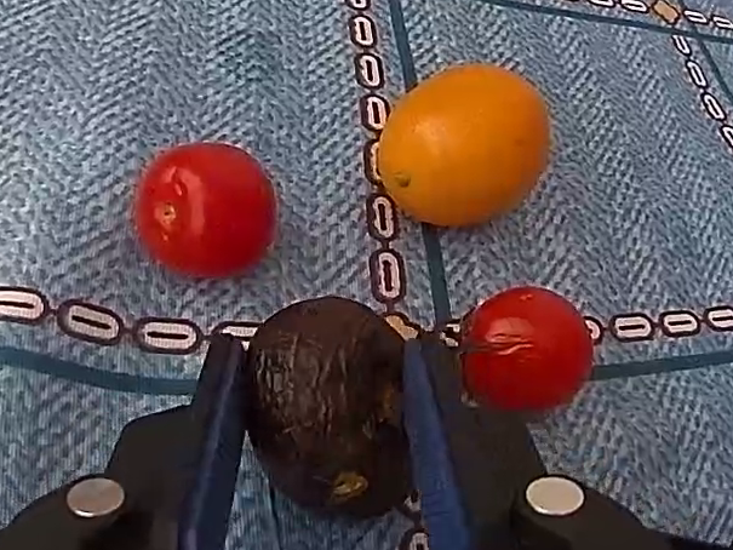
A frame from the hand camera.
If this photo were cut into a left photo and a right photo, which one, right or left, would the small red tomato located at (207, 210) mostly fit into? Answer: Left.
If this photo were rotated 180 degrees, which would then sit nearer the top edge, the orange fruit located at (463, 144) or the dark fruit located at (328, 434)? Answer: The dark fruit.
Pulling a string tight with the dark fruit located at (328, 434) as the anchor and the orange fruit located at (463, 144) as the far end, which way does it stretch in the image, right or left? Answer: Right.
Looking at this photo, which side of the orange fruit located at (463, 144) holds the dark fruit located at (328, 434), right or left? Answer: Left.
